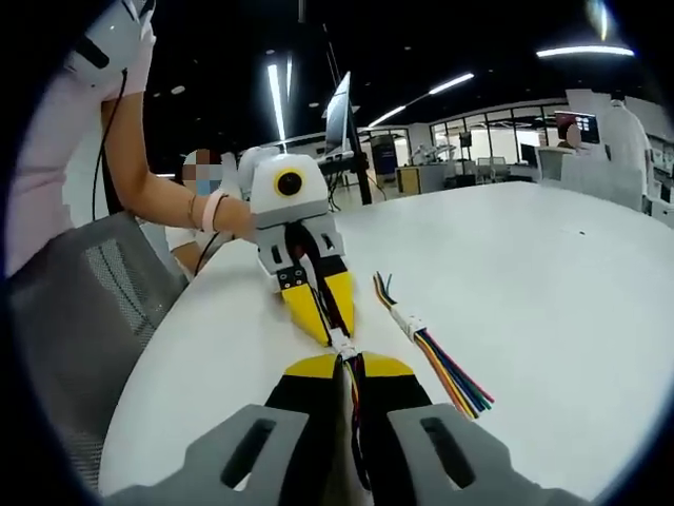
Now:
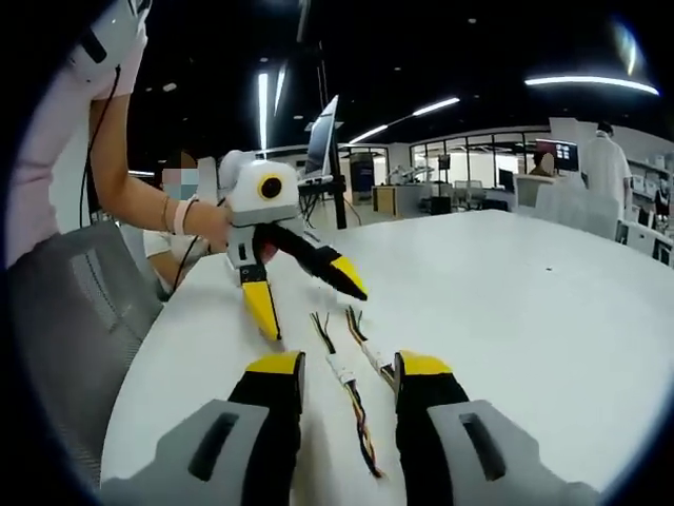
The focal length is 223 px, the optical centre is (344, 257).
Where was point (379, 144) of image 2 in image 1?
[399, 126]
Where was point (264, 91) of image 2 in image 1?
[275, 82]
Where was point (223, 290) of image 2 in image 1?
[247, 268]
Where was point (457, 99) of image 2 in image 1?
[472, 75]
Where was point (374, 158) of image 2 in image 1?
[395, 140]
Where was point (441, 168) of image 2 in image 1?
[463, 145]
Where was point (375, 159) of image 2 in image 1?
[396, 141]
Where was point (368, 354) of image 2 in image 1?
[398, 319]
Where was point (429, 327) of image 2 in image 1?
[462, 289]
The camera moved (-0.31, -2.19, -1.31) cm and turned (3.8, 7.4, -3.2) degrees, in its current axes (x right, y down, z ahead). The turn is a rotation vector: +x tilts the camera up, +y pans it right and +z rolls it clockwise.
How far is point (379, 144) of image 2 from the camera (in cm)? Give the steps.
In image 1: (399, 126)
Lens distortion: too large to triangulate
Depth by eye ≈ 549.1 cm
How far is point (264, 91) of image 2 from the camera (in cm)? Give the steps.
In image 1: (275, 82)
Lens distortion: too large to triangulate
Depth by eye ≈ 258.0 cm
